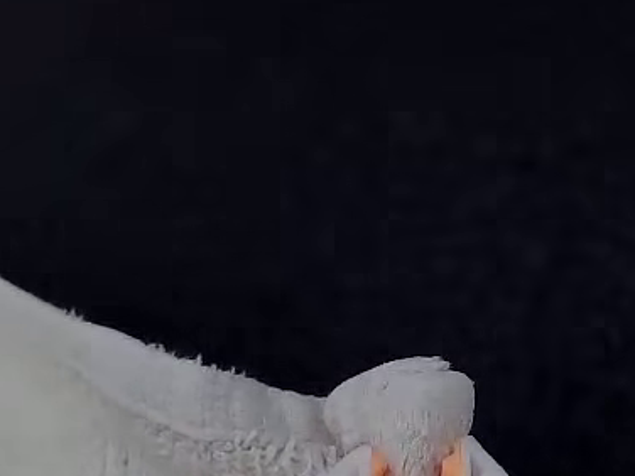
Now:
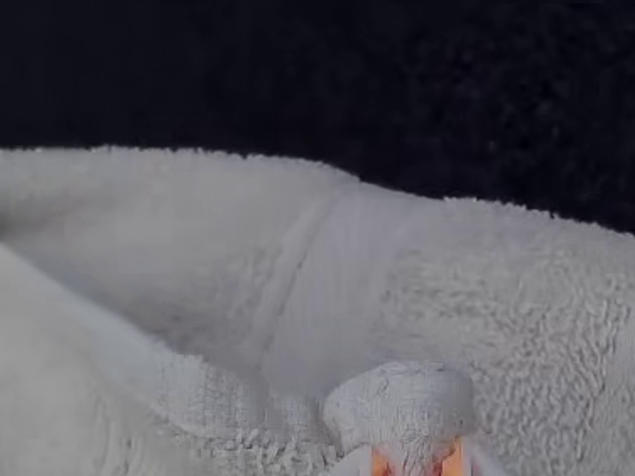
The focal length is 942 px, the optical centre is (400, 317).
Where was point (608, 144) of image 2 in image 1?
out of view
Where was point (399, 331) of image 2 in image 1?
out of view
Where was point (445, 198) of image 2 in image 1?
out of view
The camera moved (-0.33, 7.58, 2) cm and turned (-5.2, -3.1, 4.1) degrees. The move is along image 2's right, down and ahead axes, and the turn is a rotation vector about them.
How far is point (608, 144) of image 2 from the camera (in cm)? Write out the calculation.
Match in image 1: out of view, so can't triangulate
Depth by eye ≈ 18.5 cm
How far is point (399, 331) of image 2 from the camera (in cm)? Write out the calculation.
Match in image 1: out of view, so can't triangulate
Depth by eye ≈ 14.7 cm
